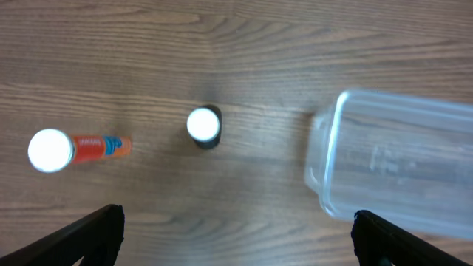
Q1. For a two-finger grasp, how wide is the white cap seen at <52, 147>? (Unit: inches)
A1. Somewhere near 1.4 inches.

